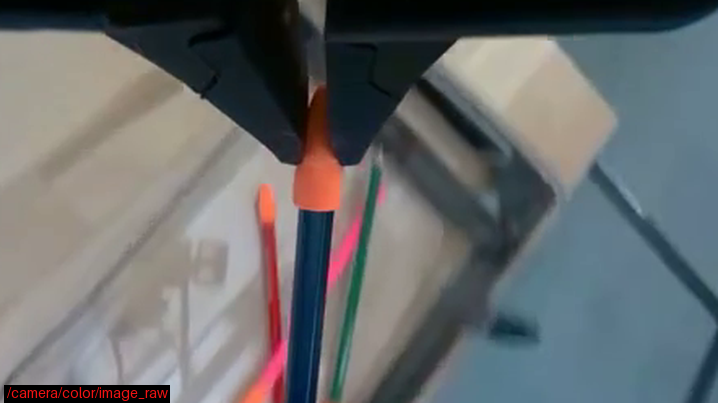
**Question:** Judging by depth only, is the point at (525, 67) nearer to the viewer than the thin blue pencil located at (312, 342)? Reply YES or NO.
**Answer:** NO.

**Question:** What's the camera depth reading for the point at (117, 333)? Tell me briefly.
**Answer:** 29.1 centimeters.

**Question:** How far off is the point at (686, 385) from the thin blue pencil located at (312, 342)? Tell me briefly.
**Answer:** Around 193.1 centimeters, point to point.

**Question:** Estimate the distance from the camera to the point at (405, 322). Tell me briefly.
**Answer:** That's 35.8 centimeters.

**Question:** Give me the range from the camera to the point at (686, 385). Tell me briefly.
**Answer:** Approximately 163.7 centimeters.

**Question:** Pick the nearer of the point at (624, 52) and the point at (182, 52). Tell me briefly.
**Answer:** The point at (182, 52), it seems.

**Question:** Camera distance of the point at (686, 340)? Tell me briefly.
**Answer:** Close to 166.4 centimeters.

